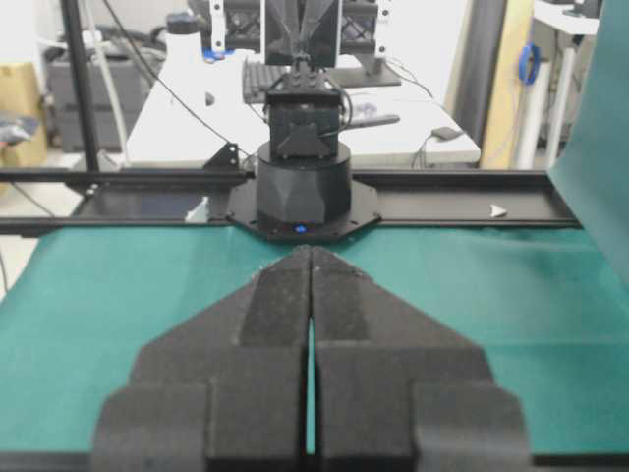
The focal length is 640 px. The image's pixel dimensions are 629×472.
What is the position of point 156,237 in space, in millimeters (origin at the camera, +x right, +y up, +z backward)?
(-191, 10, -792)

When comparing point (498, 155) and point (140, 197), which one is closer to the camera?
point (140, 197)

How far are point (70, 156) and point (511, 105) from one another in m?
2.077

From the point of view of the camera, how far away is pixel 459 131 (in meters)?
1.193

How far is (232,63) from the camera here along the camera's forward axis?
5.324ft

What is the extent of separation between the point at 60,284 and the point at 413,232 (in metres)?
0.429

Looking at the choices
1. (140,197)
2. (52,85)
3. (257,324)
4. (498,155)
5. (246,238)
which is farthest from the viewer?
(52,85)

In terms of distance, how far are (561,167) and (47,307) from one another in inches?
26.64

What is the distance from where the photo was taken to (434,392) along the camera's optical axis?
0.083m

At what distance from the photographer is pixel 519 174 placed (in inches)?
37.56

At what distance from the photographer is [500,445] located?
0.079 m

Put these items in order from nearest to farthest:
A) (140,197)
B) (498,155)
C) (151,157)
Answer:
1. (140,197)
2. (151,157)
3. (498,155)

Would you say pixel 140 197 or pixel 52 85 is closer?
pixel 140 197

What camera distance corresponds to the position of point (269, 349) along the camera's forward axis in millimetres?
95

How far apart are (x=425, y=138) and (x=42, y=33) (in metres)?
2.758

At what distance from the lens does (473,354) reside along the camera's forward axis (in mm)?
93

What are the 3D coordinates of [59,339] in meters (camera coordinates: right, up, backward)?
(-0.240, -0.090, -0.611)

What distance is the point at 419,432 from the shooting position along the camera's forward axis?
0.258 feet

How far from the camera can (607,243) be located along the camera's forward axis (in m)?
0.741

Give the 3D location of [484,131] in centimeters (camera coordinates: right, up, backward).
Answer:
(70.5, 46.4, -259.6)

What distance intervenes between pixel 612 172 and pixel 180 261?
0.509 metres

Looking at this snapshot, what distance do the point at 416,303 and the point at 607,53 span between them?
13.97 inches

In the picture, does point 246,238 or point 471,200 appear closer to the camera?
point 246,238
